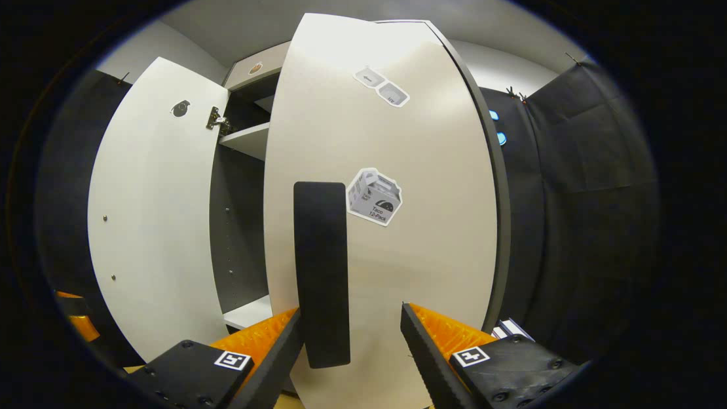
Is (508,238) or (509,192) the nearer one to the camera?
(508,238)

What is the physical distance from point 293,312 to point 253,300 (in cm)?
42.2

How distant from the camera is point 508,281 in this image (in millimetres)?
736

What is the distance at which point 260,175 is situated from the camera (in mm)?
510

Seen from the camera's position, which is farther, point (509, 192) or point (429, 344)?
point (509, 192)

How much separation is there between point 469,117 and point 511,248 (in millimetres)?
829

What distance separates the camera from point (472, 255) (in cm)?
20.1

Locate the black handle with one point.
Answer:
(321,274)

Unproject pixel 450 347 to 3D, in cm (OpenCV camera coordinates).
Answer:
(4.6, 8.0, 7.5)

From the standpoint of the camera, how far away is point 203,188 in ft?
1.02

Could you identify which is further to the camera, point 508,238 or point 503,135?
point 503,135

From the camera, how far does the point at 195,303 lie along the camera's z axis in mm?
247

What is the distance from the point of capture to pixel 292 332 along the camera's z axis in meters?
0.10

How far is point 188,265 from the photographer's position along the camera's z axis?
25.8 centimetres

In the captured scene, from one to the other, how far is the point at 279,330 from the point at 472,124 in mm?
301

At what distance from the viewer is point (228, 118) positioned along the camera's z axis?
364 mm

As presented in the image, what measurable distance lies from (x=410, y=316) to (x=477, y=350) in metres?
0.06

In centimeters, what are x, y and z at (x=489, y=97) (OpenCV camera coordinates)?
(69.2, -66.2, 83.5)
